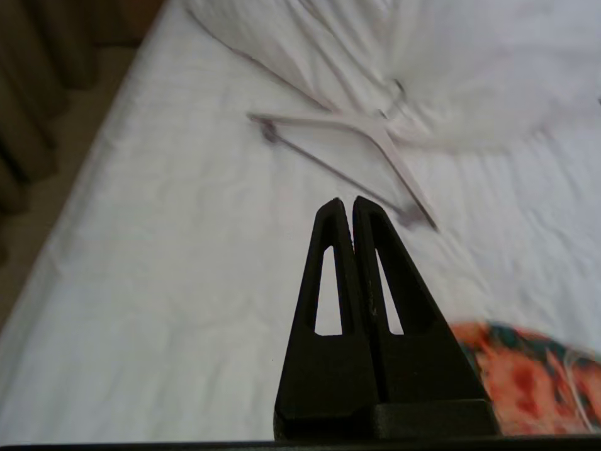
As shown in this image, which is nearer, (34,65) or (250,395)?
(250,395)

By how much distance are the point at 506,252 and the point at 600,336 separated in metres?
0.196

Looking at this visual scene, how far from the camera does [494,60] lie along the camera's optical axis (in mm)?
767

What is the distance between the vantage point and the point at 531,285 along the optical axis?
700 mm

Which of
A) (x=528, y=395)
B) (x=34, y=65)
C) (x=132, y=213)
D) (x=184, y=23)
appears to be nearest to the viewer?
(x=528, y=395)

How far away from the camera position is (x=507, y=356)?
0.588 metres

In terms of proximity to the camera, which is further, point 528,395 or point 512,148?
point 512,148

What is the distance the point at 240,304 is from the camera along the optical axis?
0.631 meters

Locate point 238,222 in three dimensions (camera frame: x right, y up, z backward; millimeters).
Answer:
(-108, 5, -718)

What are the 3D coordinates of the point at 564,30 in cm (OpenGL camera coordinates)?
(52.4, 38.6, -78.8)

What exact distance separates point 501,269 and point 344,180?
33.3 centimetres

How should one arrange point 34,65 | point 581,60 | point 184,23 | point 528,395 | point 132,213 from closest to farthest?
point 528,395
point 132,213
point 581,60
point 184,23
point 34,65

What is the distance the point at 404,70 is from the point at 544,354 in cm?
57.0

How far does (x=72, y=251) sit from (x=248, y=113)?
42.2 centimetres

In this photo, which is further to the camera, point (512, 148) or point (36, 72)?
point (36, 72)

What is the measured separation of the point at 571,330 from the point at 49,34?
5.783 ft

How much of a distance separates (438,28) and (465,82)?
0.378ft

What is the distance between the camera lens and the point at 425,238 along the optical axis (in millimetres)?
748

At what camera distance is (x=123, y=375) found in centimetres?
54.7

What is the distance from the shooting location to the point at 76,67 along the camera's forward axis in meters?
1.567

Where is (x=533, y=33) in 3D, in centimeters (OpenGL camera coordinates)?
(44.4, 36.5, -76.1)

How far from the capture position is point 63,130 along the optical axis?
156.6 cm

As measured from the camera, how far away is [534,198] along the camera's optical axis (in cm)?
82.6
